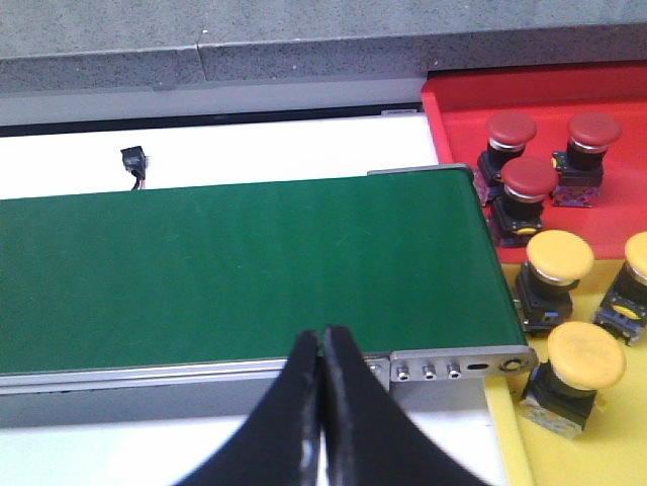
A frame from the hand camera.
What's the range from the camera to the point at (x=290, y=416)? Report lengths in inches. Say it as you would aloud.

Three inches.

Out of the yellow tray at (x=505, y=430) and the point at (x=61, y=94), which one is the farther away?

The point at (x=61, y=94).

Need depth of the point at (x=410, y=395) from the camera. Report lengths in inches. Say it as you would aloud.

Thirteen inches.

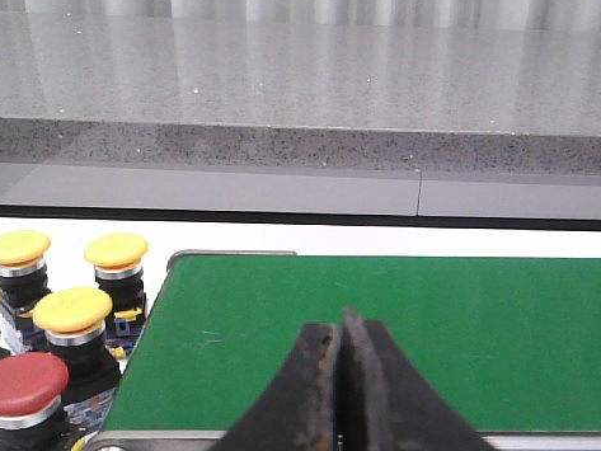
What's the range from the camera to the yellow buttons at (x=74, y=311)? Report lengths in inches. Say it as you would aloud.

Thirteen inches.

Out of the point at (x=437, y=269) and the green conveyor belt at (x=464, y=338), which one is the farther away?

The point at (x=437, y=269).

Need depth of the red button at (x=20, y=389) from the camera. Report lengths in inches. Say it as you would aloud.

Eleven inches.

